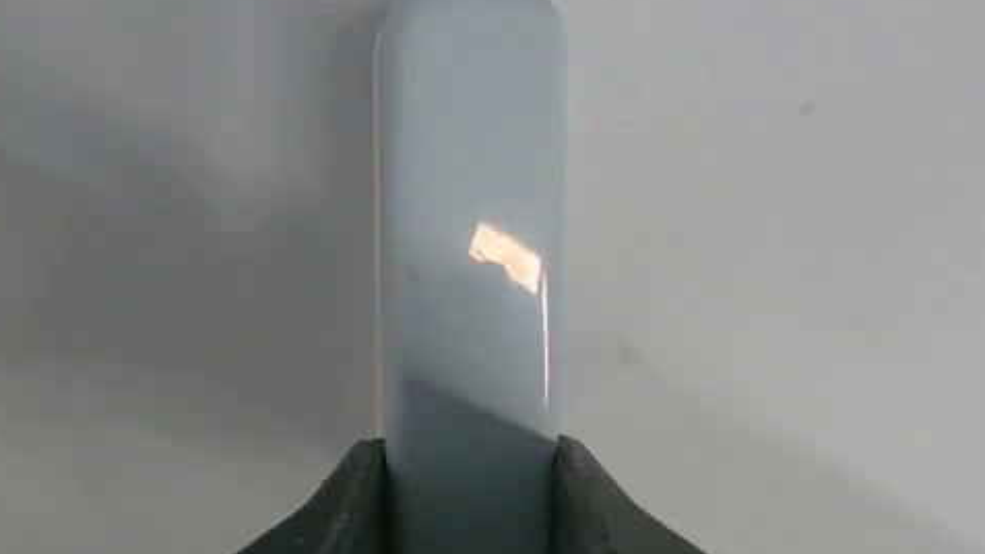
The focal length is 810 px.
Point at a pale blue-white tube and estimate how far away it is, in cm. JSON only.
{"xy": [469, 282], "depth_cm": 12.8}
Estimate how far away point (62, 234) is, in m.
0.150
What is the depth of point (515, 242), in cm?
12.7
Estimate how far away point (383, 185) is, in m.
0.128
